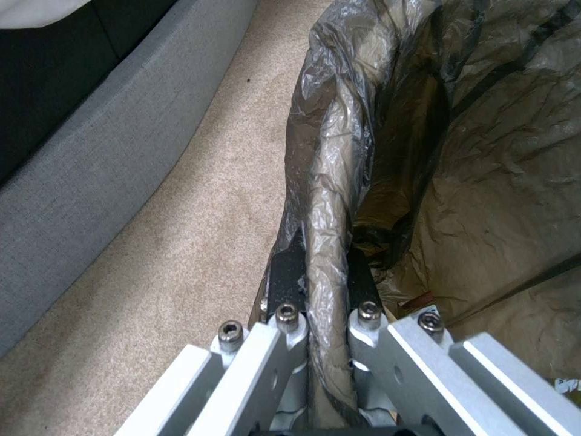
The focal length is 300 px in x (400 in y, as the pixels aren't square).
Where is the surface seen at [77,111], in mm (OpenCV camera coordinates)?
(-351, -133, 486)

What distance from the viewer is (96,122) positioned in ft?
1.64

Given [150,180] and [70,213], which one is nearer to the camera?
[70,213]

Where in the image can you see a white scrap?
(569, 383)

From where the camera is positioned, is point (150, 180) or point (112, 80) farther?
point (150, 180)

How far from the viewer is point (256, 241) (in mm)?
582

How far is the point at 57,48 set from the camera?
43.4 cm

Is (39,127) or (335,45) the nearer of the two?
(335,45)

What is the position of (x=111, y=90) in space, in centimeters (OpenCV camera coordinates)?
(-31.0, -16.8, 51.3)

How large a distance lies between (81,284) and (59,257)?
61 mm

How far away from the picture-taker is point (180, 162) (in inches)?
27.06

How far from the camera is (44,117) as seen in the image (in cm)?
44.3

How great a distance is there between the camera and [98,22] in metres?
0.48

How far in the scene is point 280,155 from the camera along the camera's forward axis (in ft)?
2.17

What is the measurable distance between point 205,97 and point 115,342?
46.2 centimetres

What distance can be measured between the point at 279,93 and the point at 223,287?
1.370 feet

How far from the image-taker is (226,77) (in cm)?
82.0

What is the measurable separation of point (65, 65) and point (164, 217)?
260 millimetres
